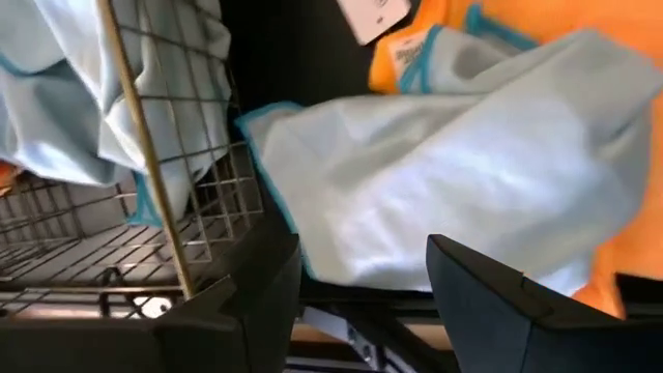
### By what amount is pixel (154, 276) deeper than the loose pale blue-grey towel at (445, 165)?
approx. 14.7cm

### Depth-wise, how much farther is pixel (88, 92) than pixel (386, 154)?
approx. 3.7cm

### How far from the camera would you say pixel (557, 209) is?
approx. 14.6cm

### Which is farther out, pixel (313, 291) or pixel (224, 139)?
pixel (313, 291)

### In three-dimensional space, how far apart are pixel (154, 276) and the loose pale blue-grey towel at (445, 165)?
approx. 28.0cm

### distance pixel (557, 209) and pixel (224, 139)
approx. 18.7cm

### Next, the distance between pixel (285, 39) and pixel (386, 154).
approx. 11.2cm

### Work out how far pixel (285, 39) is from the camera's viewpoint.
approx. 23.2cm

